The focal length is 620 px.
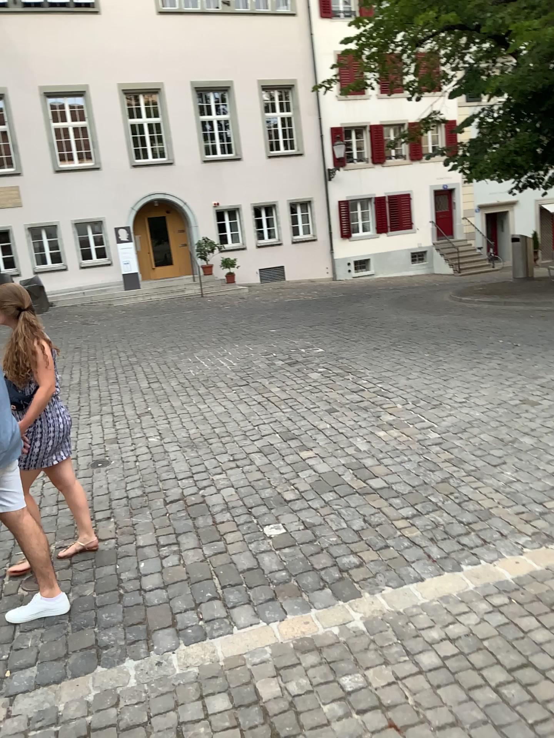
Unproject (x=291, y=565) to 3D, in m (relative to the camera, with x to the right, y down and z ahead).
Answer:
(0.07, 1.10, 3.41)

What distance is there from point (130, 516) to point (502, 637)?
8.11 ft

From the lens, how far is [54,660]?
2795 millimetres

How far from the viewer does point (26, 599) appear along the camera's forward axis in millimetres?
3342

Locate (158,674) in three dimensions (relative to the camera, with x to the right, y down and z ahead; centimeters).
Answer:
(-51, 132, 264)

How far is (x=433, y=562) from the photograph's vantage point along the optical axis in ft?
10.8

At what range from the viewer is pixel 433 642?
2670 millimetres

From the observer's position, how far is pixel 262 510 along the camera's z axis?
4.09 m

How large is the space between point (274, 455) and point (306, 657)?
2.37m

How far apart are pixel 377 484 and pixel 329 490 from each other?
13.5 inches

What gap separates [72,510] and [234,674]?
5.20 feet

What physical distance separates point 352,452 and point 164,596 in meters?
2.11

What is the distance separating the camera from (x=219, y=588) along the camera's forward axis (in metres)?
3.25

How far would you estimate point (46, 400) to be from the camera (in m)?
3.50

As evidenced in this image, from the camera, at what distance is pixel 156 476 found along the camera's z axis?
189 inches

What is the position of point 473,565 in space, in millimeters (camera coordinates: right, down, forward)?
(1027, 1044, 3242)

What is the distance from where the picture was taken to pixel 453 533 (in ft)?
11.7
